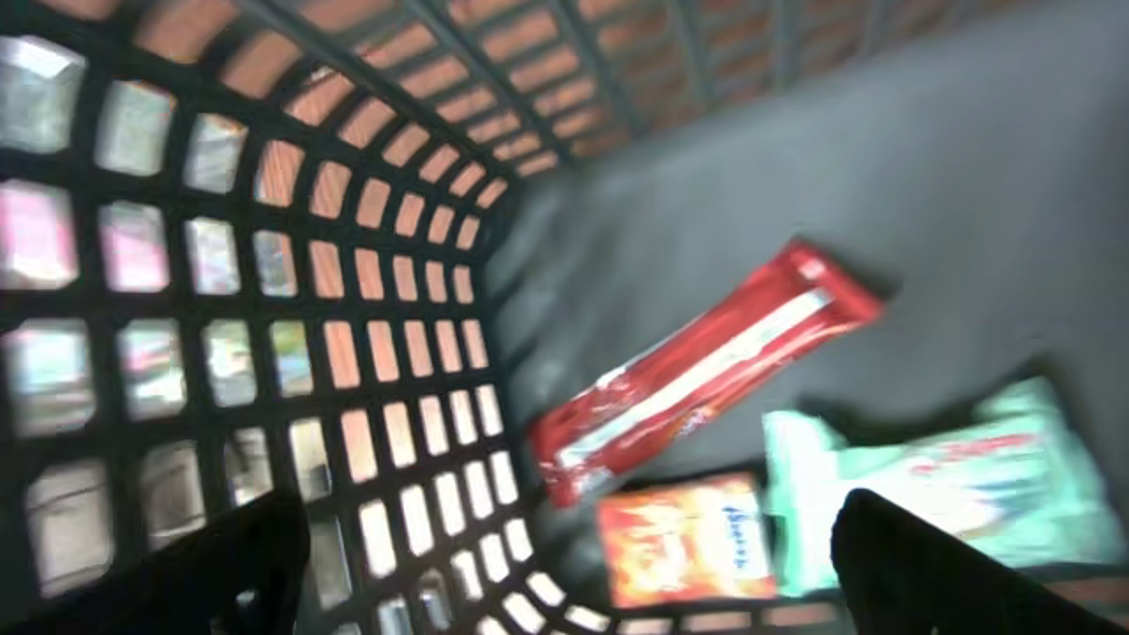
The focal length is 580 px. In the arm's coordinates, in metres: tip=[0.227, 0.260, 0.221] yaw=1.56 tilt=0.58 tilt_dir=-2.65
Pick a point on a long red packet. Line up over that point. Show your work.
Long red packet: at (695, 369)
Going straight down, the gripper lands at: (681, 411)
Gap right in the image ≈ 0.007 m
Gap up in the image ≈ 0.019 m
Image right, in the arm's axes = (cos(yaw), sin(yaw)) = (cos(1.56), sin(1.56)) = (0.011, 1.000)
Image up, in the arm's axes = (-sin(yaw), cos(yaw)) = (-1.000, 0.011)
Move = gap right × image right + gap up × image up = 0.007 × (0.011, 1.000) + 0.019 × (-1.000, 0.011) = (-0.019, 0.007) m
Goal = tip + move = (0.227, 0.260) + (-0.019, 0.007) = (0.208, 0.267) m
Length of the move = √((-0.019)² + 0.007²) = 0.02025 m
Lined up to begin with (within 0.02 m)? 0.02025 ≥ 0.02, so no
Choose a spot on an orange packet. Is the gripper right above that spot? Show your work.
Orange packet: at (685, 540)
Going straight down, the gripper lands at: (681, 411)
Gap right in the image ≈ 0.003 m
Gap up in the image ≈ -0.058 m
Image right, in the arm's axes = (cos(yaw), sin(yaw)) = (cos(1.56), sin(1.56)) = (0.011, 1.000)
Image up, in the arm's axes = (-sin(yaw), cos(yaw)) = (-1.000, 0.011)
Move = gap right × image right + gap up × image up = 0.003 × (0.011, 1.000) + (-0.058) × (-1.000, 0.011) = (0.058, 0.002) m
Goal = tip + move = (0.227, 0.260) + (0.058, 0.002) = (0.285, 0.262) m
Length of the move = √(0.058² + 0.002²) = 0.058 m
Lined up (within 0.02 m)? 0.058 ≥ 0.02, so no
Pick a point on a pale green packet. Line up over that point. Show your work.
Pale green packet: at (934, 477)
Going straight down, the gripper lands at: (681, 411)
Gap right in the image ≈ 0.099 m
Gap up in the image ≈ -0.021 m
Image right, in the arm's axes = (cos(yaw), sin(yaw)) = (cos(1.56), sin(1.56)) = (0.011, 1.000)
Image up, in the arm's axes = (-sin(yaw), cos(yaw)) = (-1.000, 0.011)
Move = gap right × image right + gap up × image up = 0.099 × (0.011, 1.000) + (-0.021) × (-1.000, 0.011) = (0.022, 0.099) m
Goal = tip + move = (0.227, 0.260) + (0.022, 0.099) = (0.249, 0.359) m
Length of the move = √(0.022² + 0.099²) = 0.101 m
Lined up to begin with (within 0.02 m)? 0.101 ≥ 0.02, so no
